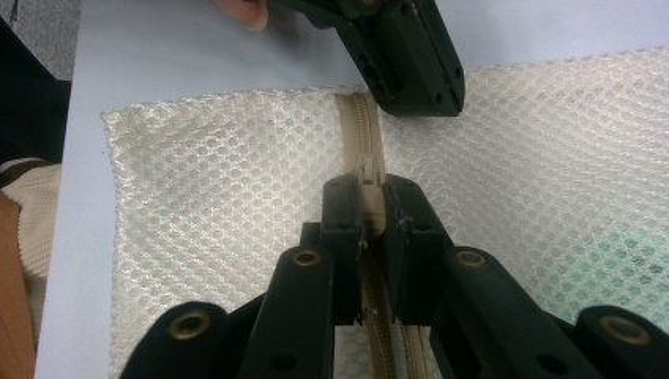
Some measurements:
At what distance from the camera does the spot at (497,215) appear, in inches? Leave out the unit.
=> 5
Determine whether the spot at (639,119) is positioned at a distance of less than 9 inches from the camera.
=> Yes.
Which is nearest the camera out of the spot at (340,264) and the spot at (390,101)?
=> spot at (340,264)
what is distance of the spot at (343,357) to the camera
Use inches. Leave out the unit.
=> 3
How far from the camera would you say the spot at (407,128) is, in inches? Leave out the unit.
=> 5
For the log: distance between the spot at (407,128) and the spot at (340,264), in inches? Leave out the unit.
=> 3
